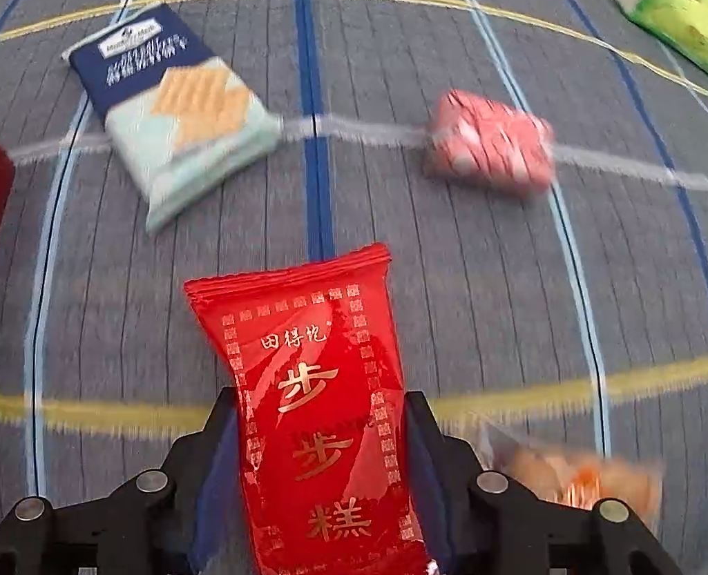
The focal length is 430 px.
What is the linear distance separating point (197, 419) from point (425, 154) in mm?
128

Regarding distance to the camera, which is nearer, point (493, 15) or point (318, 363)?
point (318, 363)

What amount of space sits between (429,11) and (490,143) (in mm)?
121

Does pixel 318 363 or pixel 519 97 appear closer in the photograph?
pixel 318 363

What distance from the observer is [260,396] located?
0.108 metres

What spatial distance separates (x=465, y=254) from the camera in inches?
5.99

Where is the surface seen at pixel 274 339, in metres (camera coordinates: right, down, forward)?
(-0.021, 0.014, 0.112)

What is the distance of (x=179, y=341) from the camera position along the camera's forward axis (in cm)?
12.8

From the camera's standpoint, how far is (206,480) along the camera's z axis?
0.255ft

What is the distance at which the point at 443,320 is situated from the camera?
143mm

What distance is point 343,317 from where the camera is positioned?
0.116 metres

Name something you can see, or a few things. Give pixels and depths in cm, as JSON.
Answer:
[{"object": "red snack packet", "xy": [307, 349], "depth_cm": 11.3}, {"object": "blue cracker pack", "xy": [182, 108], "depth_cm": 14.0}, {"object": "pink wrapped packet", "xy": [490, 142], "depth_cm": 14.1}]

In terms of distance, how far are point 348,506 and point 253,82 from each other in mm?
167

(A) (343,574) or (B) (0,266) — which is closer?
(A) (343,574)

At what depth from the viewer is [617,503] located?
2.62 inches

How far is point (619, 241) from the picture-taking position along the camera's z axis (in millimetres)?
167

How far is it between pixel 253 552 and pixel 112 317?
88 millimetres

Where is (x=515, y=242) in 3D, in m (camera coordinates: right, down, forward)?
(0.063, -0.017, 0.157)
